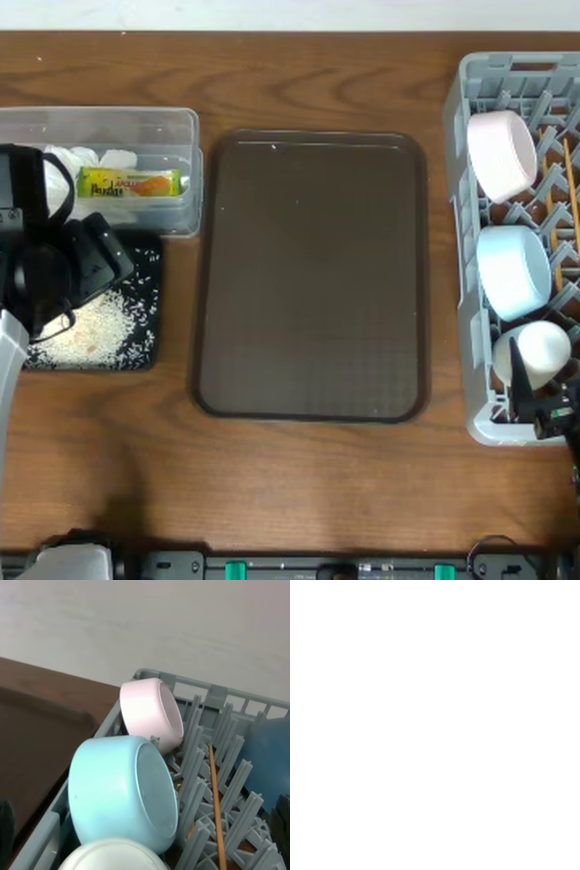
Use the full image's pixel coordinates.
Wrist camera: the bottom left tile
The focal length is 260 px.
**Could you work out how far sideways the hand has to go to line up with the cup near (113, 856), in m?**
0.013m to the left

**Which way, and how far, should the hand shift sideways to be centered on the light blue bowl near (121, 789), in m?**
0.012m to the left

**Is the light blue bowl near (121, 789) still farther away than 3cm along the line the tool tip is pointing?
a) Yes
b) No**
a) Yes

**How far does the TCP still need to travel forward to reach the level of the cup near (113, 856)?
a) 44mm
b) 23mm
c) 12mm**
b) 23mm

